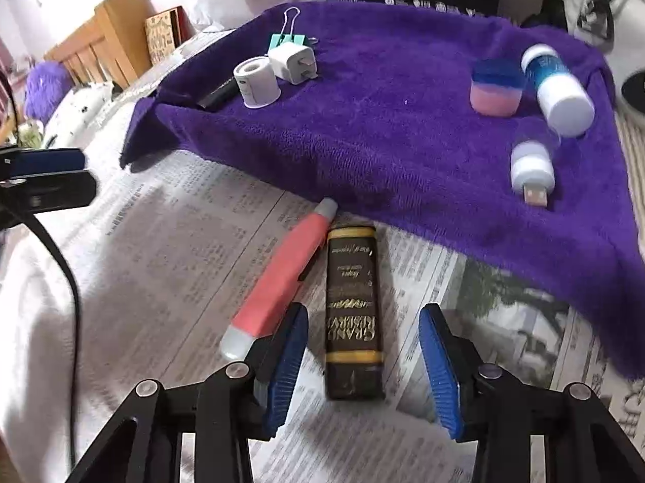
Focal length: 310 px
Assuming the camera doesn't move, which way should the pink jar at (497, 86) be pushed sideways so it sits in the horizontal centre of the image?
Left.
Across the image, toward the pink tube at (276, 280), which way does the small USB light at (532, 169) need to go? Left or right?
Left.
Compared to the blue-and-white bottle at (558, 90), is the pink tube at (276, 280) more to the left or to the right in this photo?
Left.
Answer right or left: where is the black-and-gold bar at (353, 316) relative to the pink jar at (497, 86) in the photo?
Left.
Would the black-and-gold bar at (353, 316) turn out narrow enough for fingers spreading to 0.4 in?
No.
To head to the pink jar at (497, 86), should the small USB light at (532, 169) move down or up in the image?
Up.
